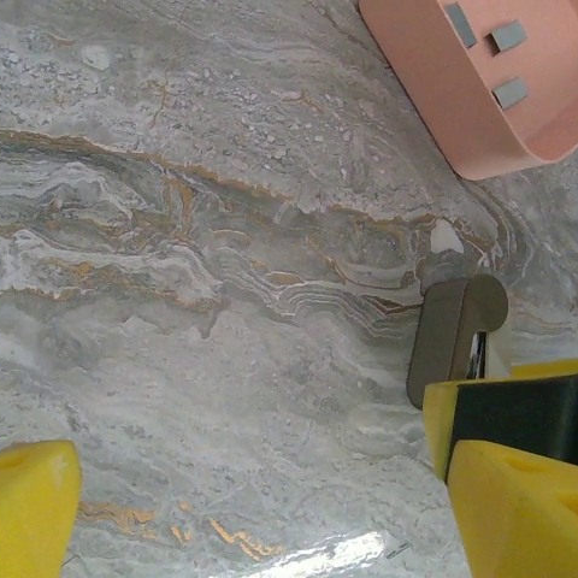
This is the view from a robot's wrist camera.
What's the sideways correction so the jaws line up with the staples near x=506, y=36 (centimetres)? Roughly is fine.
right by 14
How deep is the staples near x=506, y=36 relative to the fingertips, in the gripper's pointing direction (centimetres)? Roughly is fine. Number only.
24
